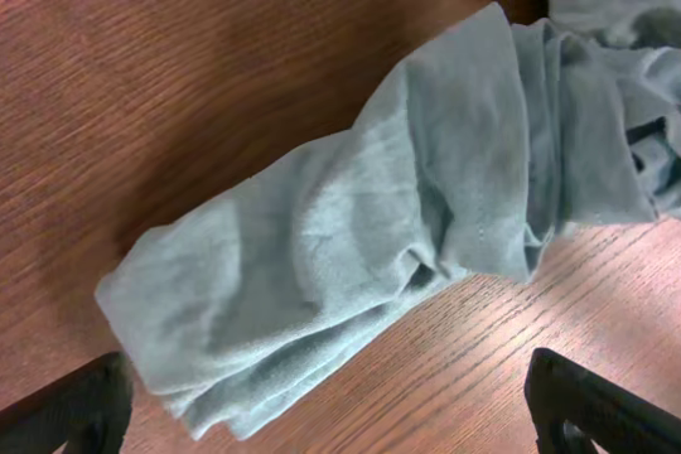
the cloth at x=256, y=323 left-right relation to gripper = left
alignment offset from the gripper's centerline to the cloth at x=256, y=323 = left: 2.9 cm / down: 3.3 cm
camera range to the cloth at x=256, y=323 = 16.2 cm
